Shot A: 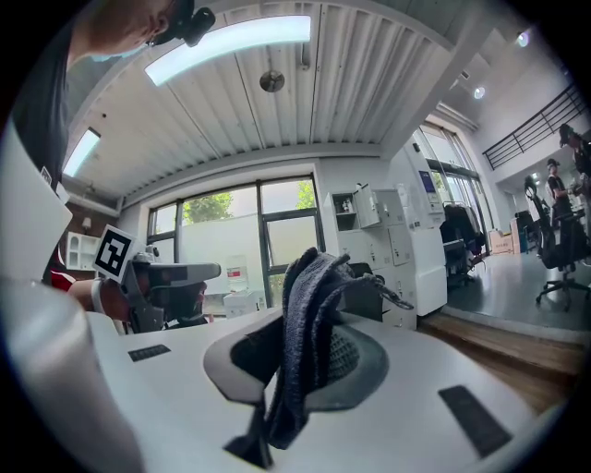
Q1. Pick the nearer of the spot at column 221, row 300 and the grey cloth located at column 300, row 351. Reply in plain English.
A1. the grey cloth located at column 300, row 351

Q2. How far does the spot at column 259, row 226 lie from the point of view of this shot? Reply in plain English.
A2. I'd estimate 219 cm.

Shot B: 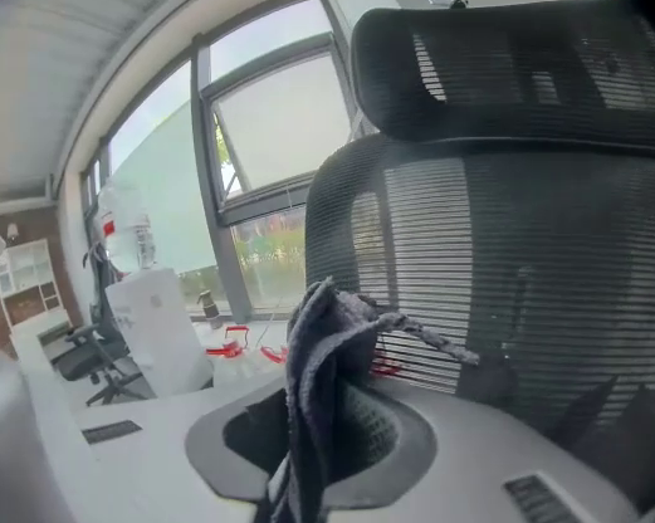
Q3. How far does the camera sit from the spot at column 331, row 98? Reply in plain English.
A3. Roughly 90 cm.

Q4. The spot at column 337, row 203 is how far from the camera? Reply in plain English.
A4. I'd say 19 cm.

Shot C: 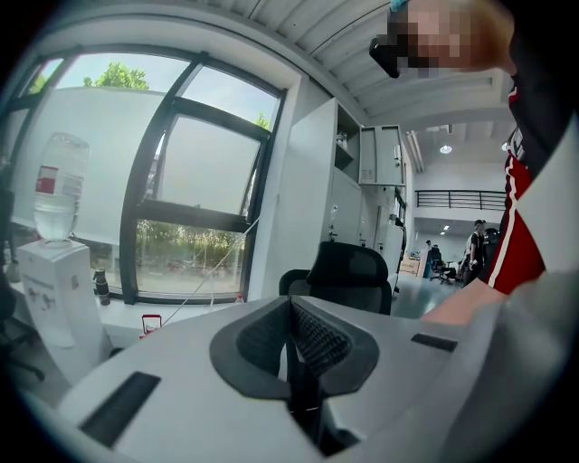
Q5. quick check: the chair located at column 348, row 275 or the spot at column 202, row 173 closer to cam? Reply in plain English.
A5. The chair located at column 348, row 275 is closer.

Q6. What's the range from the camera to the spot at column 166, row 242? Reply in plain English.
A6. 82 cm from the camera.

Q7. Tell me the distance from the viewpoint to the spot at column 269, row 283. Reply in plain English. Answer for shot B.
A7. Depth: 118 cm.

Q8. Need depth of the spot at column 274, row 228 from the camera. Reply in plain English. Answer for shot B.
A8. It's about 108 cm away.

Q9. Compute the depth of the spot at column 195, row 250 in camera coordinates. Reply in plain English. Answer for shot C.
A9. 95 cm from the camera.

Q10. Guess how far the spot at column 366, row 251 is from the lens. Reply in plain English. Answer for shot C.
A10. Roughly 54 cm from the viewpoint.

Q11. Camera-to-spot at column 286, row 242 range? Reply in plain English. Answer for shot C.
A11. About 75 cm.

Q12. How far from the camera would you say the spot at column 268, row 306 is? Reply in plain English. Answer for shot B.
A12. I'd estimate 123 cm.

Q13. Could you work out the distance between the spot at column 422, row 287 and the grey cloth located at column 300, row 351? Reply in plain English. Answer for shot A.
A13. I'd say 196 cm.

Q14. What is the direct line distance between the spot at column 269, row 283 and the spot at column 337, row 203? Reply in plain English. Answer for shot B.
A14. I get 108 cm.

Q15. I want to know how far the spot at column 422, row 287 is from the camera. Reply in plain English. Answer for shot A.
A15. Roughly 129 cm from the viewpoint.

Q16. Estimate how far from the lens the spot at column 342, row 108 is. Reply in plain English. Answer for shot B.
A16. Looks like 91 cm.

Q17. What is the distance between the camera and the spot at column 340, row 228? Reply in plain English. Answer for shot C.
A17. Maybe 64 cm.

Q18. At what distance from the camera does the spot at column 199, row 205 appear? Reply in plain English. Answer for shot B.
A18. 111 cm or so.

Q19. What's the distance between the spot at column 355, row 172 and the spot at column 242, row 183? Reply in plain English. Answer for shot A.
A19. Approximately 197 cm.

